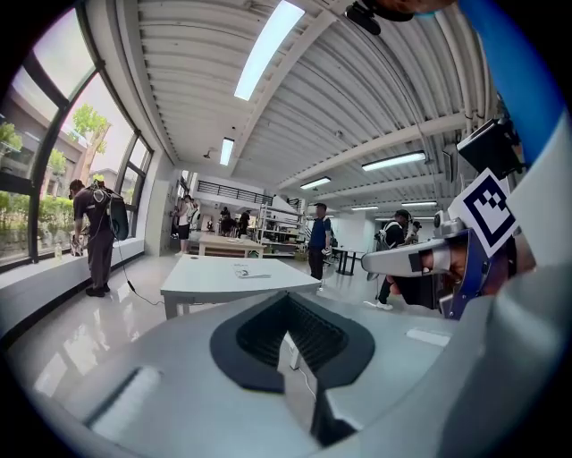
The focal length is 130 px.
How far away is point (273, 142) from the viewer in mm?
2673

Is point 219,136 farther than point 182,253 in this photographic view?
No

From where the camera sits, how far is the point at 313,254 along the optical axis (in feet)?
8.942

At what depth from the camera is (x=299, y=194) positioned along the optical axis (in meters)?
5.394

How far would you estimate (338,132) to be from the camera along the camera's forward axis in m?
2.032

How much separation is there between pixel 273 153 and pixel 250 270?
123.83 inches

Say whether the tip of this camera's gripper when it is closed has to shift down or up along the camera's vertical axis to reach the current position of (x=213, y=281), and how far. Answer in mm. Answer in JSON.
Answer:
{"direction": "down", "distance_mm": 198}

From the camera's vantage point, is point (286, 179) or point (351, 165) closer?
point (351, 165)

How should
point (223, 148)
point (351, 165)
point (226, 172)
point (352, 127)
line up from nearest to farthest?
point (352, 127) → point (223, 148) → point (351, 165) → point (226, 172)

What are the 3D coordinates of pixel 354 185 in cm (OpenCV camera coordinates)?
(242.0, -148.7, 433.4)

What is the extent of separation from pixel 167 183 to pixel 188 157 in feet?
4.848

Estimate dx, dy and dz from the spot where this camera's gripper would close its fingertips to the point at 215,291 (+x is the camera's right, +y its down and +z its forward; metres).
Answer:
(-0.288, 0.202, 0.372)

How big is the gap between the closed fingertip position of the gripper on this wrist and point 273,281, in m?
0.649

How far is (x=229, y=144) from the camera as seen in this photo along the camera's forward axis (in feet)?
7.352

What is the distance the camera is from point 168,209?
2.970 m

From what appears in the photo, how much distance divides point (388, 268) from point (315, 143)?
3027 mm

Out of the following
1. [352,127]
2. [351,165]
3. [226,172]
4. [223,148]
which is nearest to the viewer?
[352,127]

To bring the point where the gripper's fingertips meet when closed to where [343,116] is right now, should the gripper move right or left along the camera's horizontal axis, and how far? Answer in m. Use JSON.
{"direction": "right", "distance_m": 0.903}

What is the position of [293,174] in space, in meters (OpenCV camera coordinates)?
(0.272, -1.760, 4.300)

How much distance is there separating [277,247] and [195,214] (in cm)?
312.8

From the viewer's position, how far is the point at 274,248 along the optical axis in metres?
5.206

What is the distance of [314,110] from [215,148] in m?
2.619

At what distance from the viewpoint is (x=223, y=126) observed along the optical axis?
2181mm

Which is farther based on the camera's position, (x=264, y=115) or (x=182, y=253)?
(x=182, y=253)

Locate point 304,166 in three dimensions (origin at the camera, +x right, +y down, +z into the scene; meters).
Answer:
(0.539, -1.741, 3.635)

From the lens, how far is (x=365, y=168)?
97.28 inches

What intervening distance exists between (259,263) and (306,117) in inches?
90.88
